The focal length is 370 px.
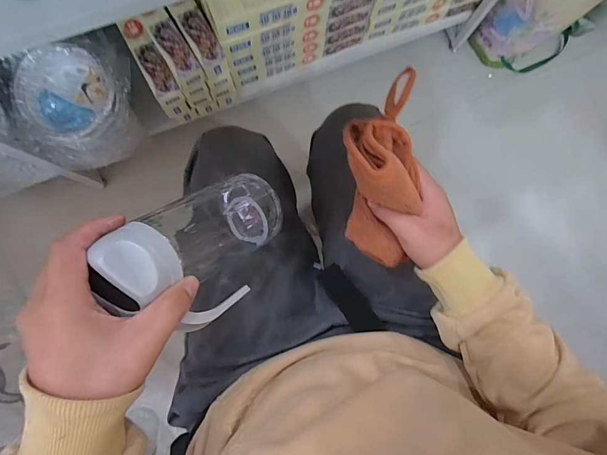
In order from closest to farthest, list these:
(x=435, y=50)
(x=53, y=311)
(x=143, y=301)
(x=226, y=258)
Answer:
1. (x=53, y=311)
2. (x=143, y=301)
3. (x=226, y=258)
4. (x=435, y=50)

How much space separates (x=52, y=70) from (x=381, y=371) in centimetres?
68.4

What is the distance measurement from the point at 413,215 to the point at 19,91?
2.124 ft

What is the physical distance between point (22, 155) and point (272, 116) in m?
0.516

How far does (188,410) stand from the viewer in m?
0.449

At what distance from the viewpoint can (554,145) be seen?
3.346 feet

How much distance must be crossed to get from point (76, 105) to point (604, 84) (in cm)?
127.0

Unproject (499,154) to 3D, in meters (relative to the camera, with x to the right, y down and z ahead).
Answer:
(0.584, -0.217, 1.053)

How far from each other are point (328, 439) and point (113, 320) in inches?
7.17

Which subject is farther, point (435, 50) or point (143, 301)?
point (435, 50)

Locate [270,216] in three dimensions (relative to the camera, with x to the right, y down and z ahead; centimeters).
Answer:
(-3.4, -1.1, 39.8)

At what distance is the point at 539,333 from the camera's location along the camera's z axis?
0.313 metres

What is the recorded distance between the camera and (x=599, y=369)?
0.963 m

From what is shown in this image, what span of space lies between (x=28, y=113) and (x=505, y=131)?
1.103 metres

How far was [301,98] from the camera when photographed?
3.097 feet

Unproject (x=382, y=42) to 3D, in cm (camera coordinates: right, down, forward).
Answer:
(18.6, -43.0, 85.7)

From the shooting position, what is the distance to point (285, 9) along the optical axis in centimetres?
62.7

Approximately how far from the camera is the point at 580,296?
100.4 centimetres

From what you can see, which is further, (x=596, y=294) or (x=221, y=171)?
(x=596, y=294)

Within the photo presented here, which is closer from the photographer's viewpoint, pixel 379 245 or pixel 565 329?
pixel 379 245

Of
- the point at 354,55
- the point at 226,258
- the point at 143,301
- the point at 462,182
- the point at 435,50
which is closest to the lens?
the point at 143,301

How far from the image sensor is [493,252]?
1.076m

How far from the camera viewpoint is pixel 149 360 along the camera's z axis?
25.4 centimetres
